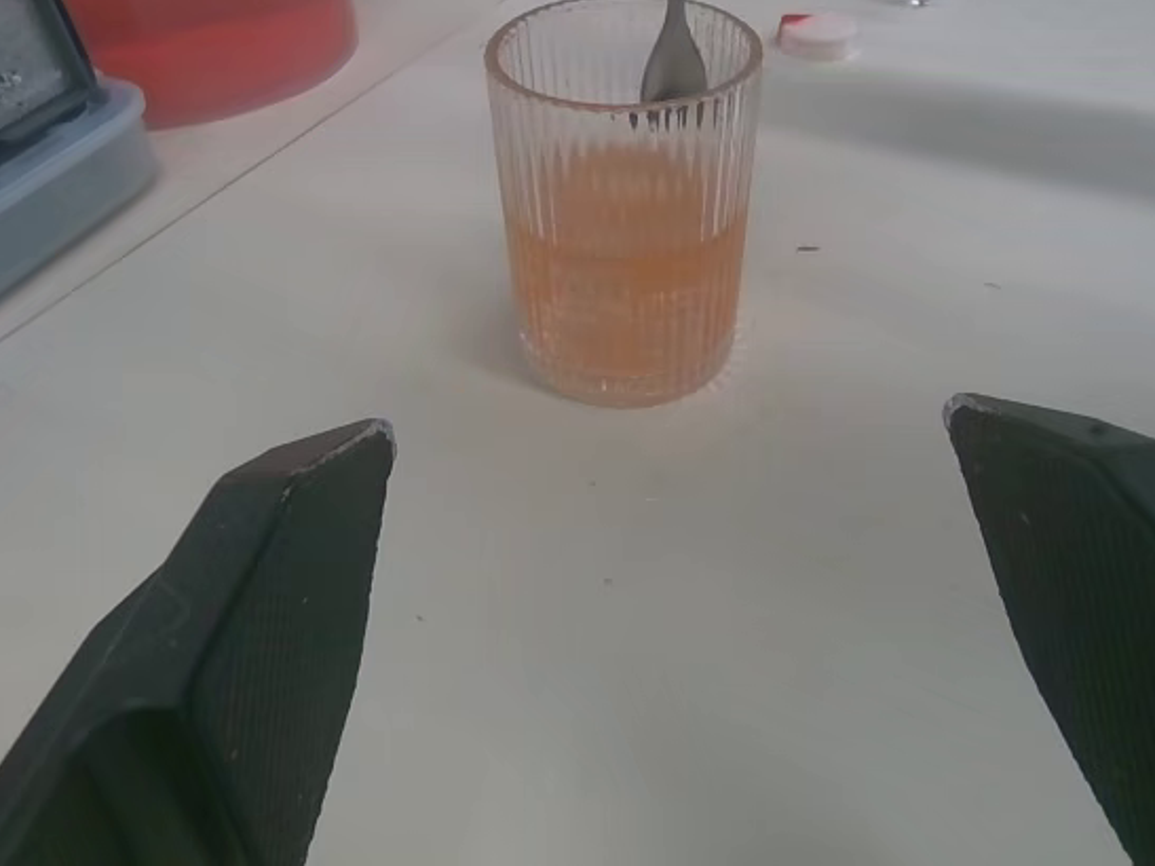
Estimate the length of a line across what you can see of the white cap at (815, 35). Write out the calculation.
Actual span ≈ 3.7 cm
Opposite edges: (778, 35), (856, 35)
Span in pixels = 856 - 778 = 78 px
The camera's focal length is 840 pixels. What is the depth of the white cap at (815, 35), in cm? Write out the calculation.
Distance from the camera = focal length * actual span / span in pixels = 840 * 3.7 / 78 = 39.8 cm
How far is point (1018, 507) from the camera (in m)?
0.086
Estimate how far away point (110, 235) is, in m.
0.316
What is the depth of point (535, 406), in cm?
23.9
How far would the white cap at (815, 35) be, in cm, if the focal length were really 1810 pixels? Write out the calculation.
Distance from the camera = focal length * actual span / span in pixels = 1810 * 3.7 / 78 = 85.9 cm
